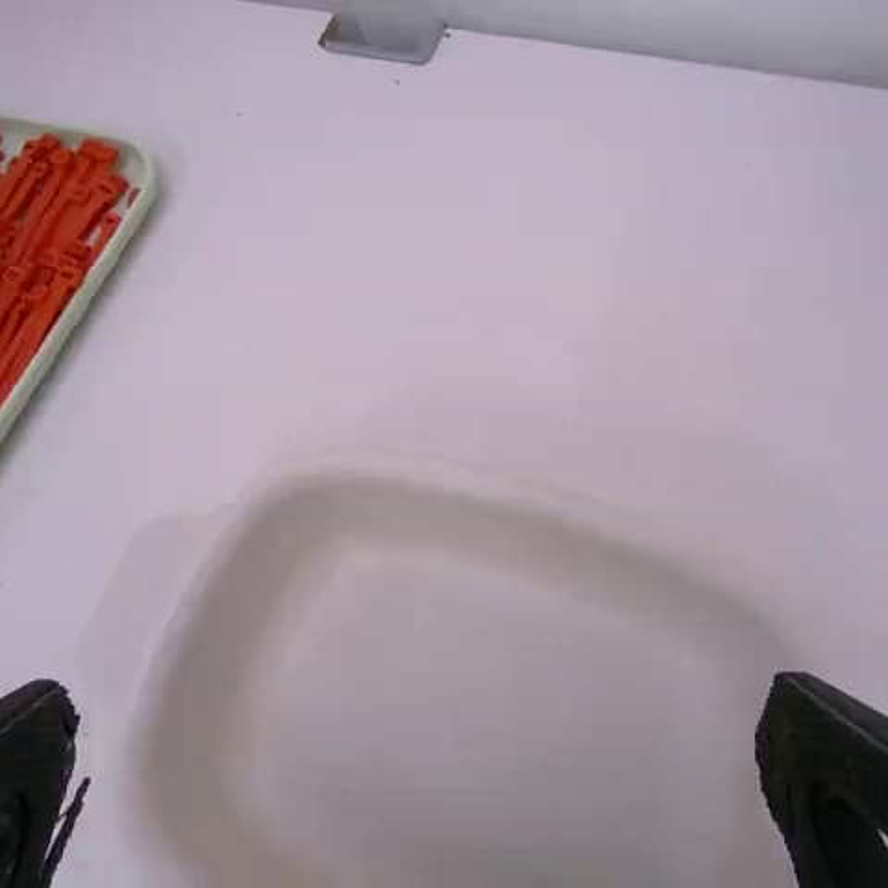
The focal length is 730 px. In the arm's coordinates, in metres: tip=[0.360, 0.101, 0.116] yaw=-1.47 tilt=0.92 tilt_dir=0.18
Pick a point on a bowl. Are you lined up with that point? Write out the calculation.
Bowl: pixel (470, 685)
Spot straight below the gripper: (472, 773)
Error right in the picture ≈ 0.001 m
Error up in the picture ≈ 0.026 m
Picture right, in the arm's axes = (cos(yaw), sin(yaw)) = (cos(-1.47), sin(-1.47)) = (0.101, -0.995)
Picture up, in the arm's axes = (-sin(yaw), cos(yaw)) = (0.995, 0.101)
Move = error right * picture right + error up * picture up = 0.001 * (0.101, -0.995) + 0.026 * (0.995, 0.101) = (0.026, 0.002) m
Goal = tip + move = (0.360, 0.101) + (0.026, 0.002) = (0.386, 0.103) m
Distance to move = sqrt(0.026^2 + 0.002^2) = 0.026 m
Lined up (within 0.02 m)? 0.026 >= 0.02, so no
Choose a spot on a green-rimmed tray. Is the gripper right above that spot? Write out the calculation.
Green-rimmed tray: pixel (141, 182)
Spot straight below the gripper: (472, 773)
Error right in the picture ≈ -0.150 m
Error up in the picture ≈ 0.261 m
Picture right, in the arm's axes = (cos(yaw), sin(yaw)) = (cos(-1.47), sin(-1.47)) = (0.101, -0.995)
Picture up, in the arm's axes = (-sin(yaw), cos(yaw)) = (0.995, 0.101)
Move = error right * picture right + error up * picture up = -0.150 * (0.101, -0.995) + 0.261 * (0.995, 0.101) = (0.245, 0.176) m
Goal = tip + move = (0.360, 0.101) + (0.245, 0.176) = (0.605, 0.277) m
Distance to move = sqrt(0.245^2 + 0.176^2) = 0.302 m
Lined up (within 0.02 m)? 0.302 >= 0.02, so no
